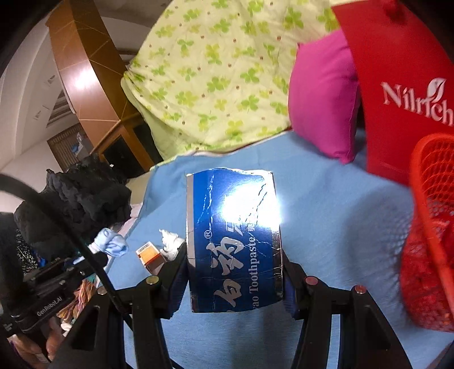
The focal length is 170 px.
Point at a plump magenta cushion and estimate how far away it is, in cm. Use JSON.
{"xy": [323, 88], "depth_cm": 29.3}
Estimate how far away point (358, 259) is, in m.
0.177
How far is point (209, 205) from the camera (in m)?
0.097
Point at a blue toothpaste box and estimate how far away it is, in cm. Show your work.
Location: (232, 213)
Opposite edges: (187, 241), (280, 237)
Span in the image = sqrt((280 - 187)^2 + (241 - 237)^2) = 93 px
Actual span ≈ 5.3 cm
Depth = focal length * actual span / span in the image = 170 * 5.3 / 93 = 9.7 cm
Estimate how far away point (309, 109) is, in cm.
37.4
